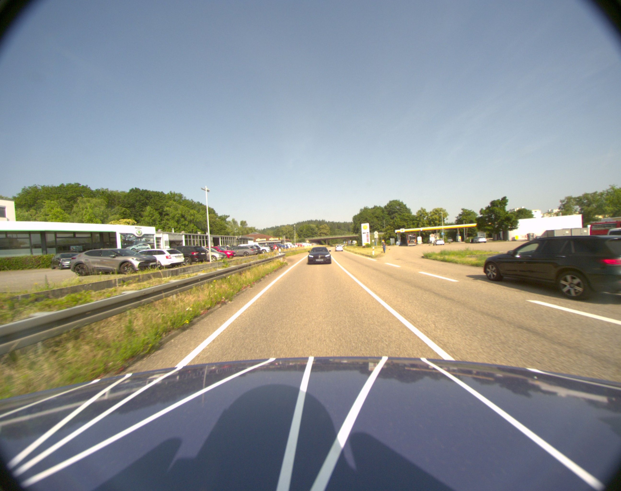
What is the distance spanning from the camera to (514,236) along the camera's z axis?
161 ft

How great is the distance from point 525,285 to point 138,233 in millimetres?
38212

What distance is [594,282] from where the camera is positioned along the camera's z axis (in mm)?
5188

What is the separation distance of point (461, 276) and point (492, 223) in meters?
51.0

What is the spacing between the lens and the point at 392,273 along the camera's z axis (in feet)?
39.7

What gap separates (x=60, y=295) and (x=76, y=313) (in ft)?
21.6

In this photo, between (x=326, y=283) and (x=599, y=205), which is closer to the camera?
(x=326, y=283)

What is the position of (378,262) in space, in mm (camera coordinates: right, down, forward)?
(5907, 1270, 19382)

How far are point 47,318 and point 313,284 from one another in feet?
23.9

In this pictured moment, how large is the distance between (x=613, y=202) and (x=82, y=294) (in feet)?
379

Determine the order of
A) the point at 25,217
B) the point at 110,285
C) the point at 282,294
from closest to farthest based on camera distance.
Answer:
the point at 282,294 → the point at 110,285 → the point at 25,217

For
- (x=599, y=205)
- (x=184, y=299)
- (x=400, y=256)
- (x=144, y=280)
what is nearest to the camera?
(x=184, y=299)

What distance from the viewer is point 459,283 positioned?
8.87 meters

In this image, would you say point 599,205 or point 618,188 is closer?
point 618,188

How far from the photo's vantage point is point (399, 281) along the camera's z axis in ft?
31.4

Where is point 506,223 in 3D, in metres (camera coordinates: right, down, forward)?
(40.79, -5.15, 45.61)

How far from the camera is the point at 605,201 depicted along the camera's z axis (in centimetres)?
6506

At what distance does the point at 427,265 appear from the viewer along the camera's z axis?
628 inches

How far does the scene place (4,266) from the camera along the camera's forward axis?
19.9m

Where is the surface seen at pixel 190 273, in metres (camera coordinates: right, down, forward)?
(-8.08, 1.71, 14.52)

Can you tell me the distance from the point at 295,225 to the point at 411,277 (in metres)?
44.2

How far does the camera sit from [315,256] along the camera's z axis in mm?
19002
